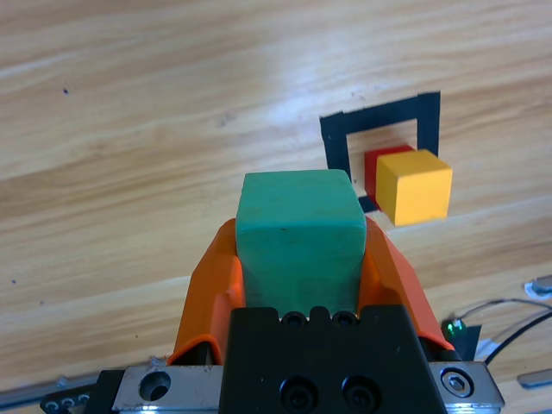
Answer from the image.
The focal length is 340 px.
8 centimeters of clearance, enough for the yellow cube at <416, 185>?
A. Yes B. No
A
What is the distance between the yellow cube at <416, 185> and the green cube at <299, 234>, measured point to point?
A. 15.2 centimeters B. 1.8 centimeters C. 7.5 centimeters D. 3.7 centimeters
A
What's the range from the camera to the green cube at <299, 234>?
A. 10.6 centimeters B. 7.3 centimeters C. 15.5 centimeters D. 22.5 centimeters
A
